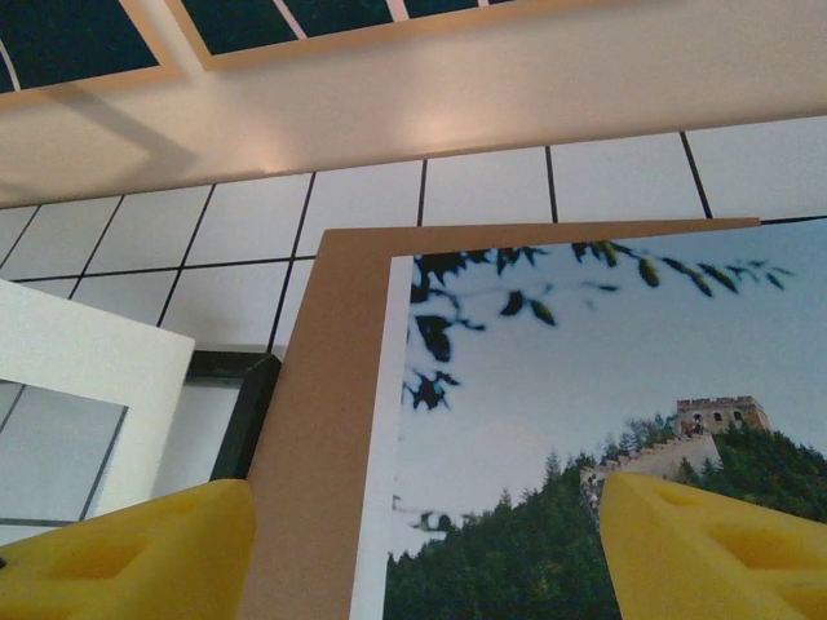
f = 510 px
* **axial distance tip to the brown board at (330, 386):** 205 millimetres.
* **the brown board at (330, 386) left-right offset:** Left 56 millimetres.
